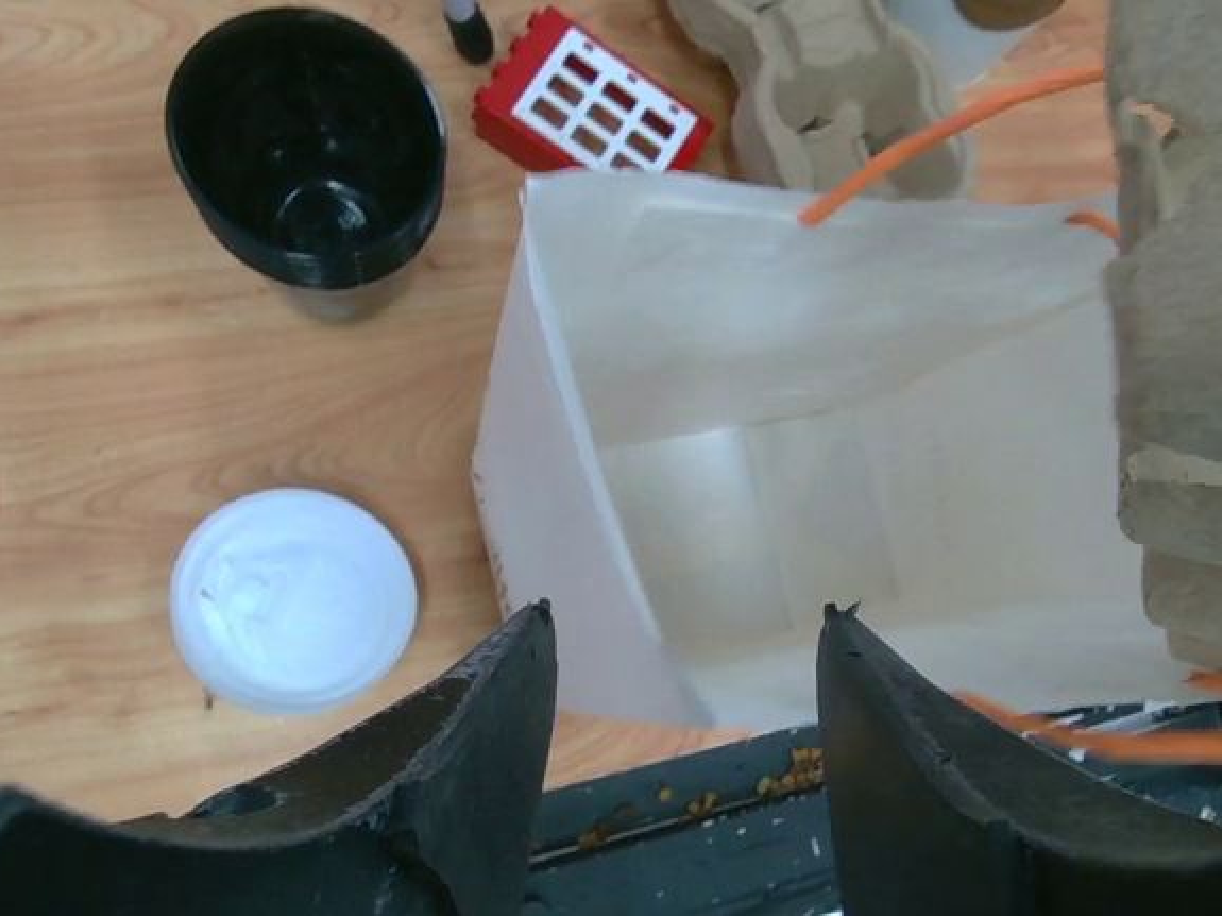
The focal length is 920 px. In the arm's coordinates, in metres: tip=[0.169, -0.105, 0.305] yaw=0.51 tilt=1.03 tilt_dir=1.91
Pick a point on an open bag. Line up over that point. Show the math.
Open bag: at (798, 447)
Where the gripper would land: (512, 625)
Gap right in the image ~ 0.127 m
Gap up in the image ~ 0.085 m
Image right, in the arm's axes = (cos(yaw), sin(yaw)) = (cos(0.51), sin(0.51)) = (0.873, 0.488)
Image up, in the arm's axes = (-sin(yaw), cos(yaw)) = (-0.488, 0.873)
Move = gap right * image right + gap up * image up = 0.127 * (0.873, 0.488) + 0.085 * (-0.488, 0.873) = (0.069, 0.136) m
Goal = tip + move = (0.169, -0.105) + (0.069, 0.136) = (0.238, 0.031) m
Length of the move = sqrt(0.069**2 + 0.136**2) = 0.153 m
Lined up already (within 0.02 m)? 0.153 >= 0.02, so no
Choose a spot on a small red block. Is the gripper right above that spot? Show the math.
Small red block: at (589, 103)
Where the gripper would land: (512, 625)
Gap right in the image ~ 0.024 m
Gap up in the image ~ 0.246 m
Image right, in the arm's axes = (cos(yaw), sin(yaw)) = (cos(0.51), sin(0.51)) = (0.873, 0.488)
Image up, in the arm's axes = (-sin(yaw), cos(yaw)) = (-0.488, 0.873)
Move = gap right * image right + gap up * image up = 0.024 * (0.873, 0.488) + 0.246 * (-0.488, 0.873) = (-0.099, 0.226) m
Goal = tip + move = (0.169, -0.105) + (-0.099, 0.226) = (0.070, 0.121) m
Length of the move = sqrt((-0.099)**2 + 0.226**2) = 0.247 m
Lined up (within 0.02 m)? 0.247 >= 0.02, so no
